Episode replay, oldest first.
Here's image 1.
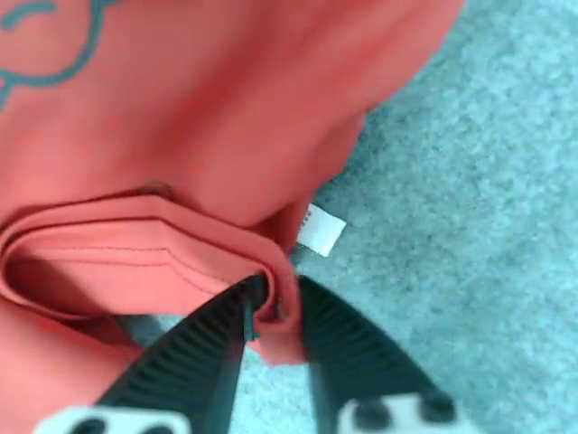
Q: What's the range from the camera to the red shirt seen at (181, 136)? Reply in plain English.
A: About 11.7 centimeters.
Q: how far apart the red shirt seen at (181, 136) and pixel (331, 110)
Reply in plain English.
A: I'd say 4.3 centimeters.
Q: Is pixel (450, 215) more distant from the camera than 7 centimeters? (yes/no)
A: yes
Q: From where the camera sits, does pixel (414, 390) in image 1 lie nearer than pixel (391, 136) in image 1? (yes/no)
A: yes
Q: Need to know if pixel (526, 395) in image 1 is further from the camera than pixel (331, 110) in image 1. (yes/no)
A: yes
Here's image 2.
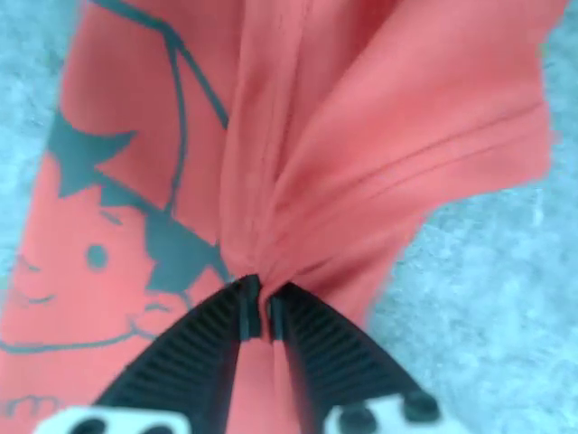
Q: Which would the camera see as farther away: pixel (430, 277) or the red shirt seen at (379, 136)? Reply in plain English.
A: The farther one is pixel (430, 277).
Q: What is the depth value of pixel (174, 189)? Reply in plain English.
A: It's roughly 13.7 centimeters from the lens.
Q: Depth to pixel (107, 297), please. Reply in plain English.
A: The depth is 14.9 centimeters.
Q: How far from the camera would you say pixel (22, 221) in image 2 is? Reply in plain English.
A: I'd estimate 15.1 centimeters.
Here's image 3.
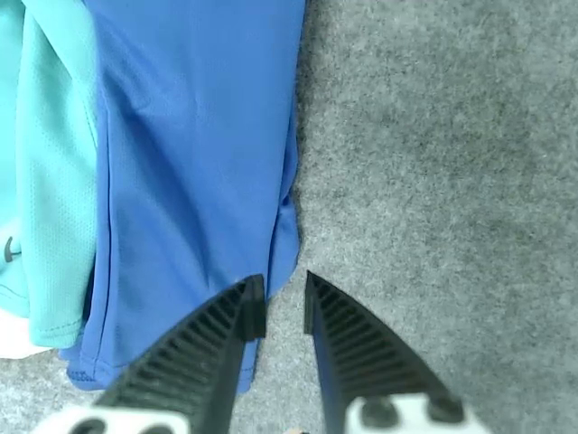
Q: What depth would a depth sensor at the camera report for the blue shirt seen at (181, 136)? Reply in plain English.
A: I'd estimate 17.0 centimeters.
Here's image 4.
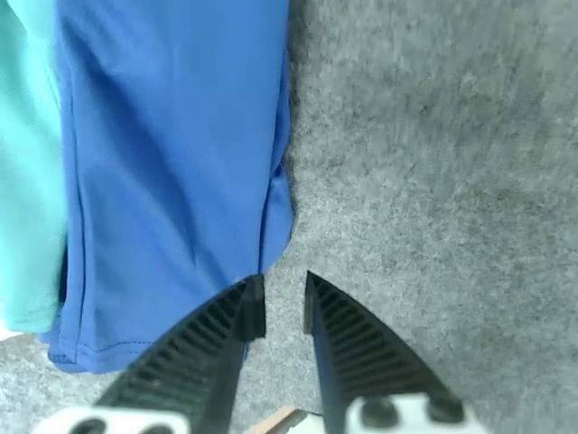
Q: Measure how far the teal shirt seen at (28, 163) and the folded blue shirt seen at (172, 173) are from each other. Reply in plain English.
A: I'd say 5.0 centimeters.
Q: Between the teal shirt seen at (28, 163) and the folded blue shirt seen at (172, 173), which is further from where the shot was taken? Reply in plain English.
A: It would be the folded blue shirt.
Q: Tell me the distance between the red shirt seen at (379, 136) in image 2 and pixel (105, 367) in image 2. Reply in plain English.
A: About 13.2 centimeters, straight-line.
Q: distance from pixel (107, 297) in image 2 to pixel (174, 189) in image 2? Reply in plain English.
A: Best guess: 4.9 centimeters.
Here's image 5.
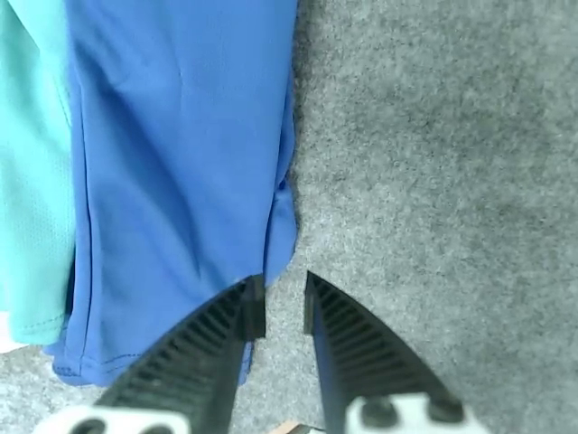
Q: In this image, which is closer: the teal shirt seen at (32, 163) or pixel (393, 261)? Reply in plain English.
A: The teal shirt seen at (32, 163).
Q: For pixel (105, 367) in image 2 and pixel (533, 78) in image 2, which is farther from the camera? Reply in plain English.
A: The more distant is pixel (105, 367) in image 2.
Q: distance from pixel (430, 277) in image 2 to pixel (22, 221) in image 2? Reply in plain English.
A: ~15.4 centimeters
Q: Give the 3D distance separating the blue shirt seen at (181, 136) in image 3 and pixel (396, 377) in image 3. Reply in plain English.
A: Around 12.9 centimeters, point to point.
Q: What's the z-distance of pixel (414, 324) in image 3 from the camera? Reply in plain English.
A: Maybe 24.4 centimeters.
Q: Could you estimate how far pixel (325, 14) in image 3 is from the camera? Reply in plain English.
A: 21.2 centimeters from the camera.
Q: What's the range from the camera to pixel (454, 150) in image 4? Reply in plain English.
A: The camera is 21.1 centimeters from pixel (454, 150) in image 4.
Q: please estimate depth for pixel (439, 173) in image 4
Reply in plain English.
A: 21.4 centimeters from the camera.
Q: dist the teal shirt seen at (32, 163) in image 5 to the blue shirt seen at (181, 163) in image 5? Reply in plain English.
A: Roughly 5.2 centimeters.
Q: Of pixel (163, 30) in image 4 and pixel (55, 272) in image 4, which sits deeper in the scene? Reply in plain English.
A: Pixel (55, 272) in image 4 is further away.
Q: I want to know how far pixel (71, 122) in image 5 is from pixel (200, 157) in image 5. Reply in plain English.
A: About 4.7 centimeters, straight-line.
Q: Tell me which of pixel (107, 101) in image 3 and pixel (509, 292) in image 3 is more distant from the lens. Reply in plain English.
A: Probably pixel (509, 292) in image 3.
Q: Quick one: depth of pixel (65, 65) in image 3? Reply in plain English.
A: Maybe 15.3 centimeters.
